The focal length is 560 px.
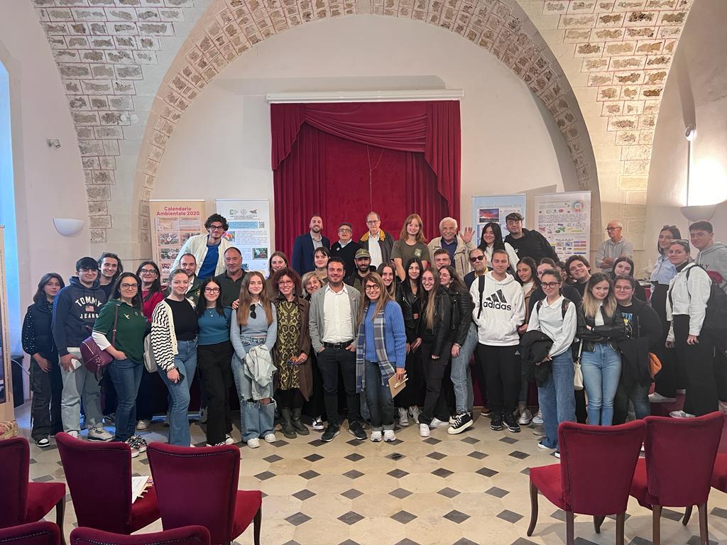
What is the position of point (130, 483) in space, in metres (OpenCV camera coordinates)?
(-1.12, 1.01, 2.68)

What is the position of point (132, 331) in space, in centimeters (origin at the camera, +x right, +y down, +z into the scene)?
(-187, 47, 451)

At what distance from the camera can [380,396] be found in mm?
4848

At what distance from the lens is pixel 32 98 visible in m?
6.69

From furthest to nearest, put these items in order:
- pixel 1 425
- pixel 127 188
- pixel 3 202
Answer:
pixel 127 188 → pixel 3 202 → pixel 1 425

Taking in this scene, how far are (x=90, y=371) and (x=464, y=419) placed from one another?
10.7ft

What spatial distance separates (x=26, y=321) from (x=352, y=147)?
5035 mm

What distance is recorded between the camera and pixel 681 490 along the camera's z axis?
2.81 m

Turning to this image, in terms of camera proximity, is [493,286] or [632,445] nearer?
[632,445]

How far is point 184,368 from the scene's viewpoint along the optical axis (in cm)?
448

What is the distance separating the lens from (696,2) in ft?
21.2

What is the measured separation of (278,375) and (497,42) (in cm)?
586

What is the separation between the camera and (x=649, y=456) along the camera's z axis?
283cm

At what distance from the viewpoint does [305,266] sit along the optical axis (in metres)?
6.48

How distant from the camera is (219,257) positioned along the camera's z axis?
18.5ft

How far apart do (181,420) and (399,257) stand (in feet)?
8.47

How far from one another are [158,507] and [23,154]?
5330 millimetres

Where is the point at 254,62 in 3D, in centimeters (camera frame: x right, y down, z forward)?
(-162, -312, 829)

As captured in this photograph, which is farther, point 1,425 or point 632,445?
point 1,425

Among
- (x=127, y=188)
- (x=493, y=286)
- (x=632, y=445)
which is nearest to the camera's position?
(x=632, y=445)

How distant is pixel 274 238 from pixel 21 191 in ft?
10.7

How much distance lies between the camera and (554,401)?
454 cm

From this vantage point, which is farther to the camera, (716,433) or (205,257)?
(205,257)
